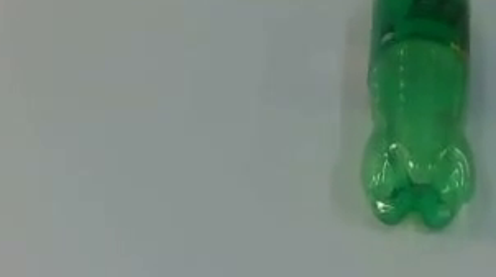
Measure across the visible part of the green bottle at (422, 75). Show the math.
Actual size ≈ 5.4 cm
Endpoints: (368, 75), (467, 75)
Size in the image = 467 - 368 = 99 px
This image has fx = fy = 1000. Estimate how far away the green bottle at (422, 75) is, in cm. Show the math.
Depth = focal length · actual size / size in the image = 1000 · 5.4 / 99 = 54.5 cm
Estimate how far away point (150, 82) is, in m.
0.640
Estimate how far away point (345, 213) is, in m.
0.565
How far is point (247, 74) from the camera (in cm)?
64.2
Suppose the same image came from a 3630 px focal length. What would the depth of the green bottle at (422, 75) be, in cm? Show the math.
Depth = focal length · actual size / size in the image = 3630 · 5.4 / 99 = 198.0 cm
